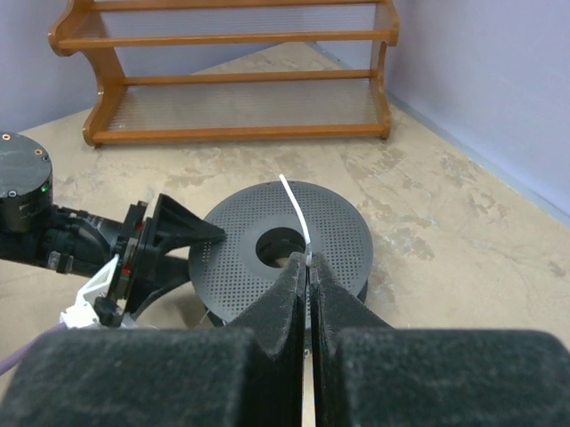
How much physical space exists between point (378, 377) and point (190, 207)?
0.547m

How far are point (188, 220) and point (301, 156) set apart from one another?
266 mm

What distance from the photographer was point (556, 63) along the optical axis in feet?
1.491

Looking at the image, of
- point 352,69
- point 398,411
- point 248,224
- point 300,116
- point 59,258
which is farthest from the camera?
point 352,69

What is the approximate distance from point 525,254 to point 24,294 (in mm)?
621

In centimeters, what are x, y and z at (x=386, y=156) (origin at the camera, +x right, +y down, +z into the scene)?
(15.9, -9.0, 60.1)

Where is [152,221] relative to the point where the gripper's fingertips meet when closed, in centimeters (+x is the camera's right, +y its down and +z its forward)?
(-12.8, -1.0, 20.8)

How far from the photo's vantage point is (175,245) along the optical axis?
1.250ft

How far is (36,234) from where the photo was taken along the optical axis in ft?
1.026

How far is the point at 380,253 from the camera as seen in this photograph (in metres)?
0.485

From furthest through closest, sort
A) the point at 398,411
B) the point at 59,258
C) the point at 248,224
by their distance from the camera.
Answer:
the point at 248,224, the point at 59,258, the point at 398,411

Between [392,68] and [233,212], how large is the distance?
455mm

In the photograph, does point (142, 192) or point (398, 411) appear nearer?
point (398, 411)

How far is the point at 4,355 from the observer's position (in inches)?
17.22

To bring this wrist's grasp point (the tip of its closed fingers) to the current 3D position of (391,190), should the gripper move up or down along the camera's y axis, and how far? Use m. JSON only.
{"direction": "up", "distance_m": 0.050}

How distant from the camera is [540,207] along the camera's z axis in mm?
511

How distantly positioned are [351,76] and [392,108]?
0.105m

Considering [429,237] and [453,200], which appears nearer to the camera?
[429,237]

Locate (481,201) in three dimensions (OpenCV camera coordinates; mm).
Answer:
(278, -17, 528)

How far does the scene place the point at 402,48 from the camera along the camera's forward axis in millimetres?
672

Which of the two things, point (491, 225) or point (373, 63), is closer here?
point (491, 225)

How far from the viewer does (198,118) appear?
695 mm

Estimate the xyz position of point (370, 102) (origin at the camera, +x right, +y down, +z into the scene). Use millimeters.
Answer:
(154, -199, 690)

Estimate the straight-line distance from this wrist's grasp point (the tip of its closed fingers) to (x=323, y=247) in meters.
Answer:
0.269

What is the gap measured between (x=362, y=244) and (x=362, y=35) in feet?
1.016

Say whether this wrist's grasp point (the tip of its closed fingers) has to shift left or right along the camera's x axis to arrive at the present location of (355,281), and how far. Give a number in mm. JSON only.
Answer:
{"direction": "right", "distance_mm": 63}

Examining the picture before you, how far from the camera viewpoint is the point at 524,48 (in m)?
0.481
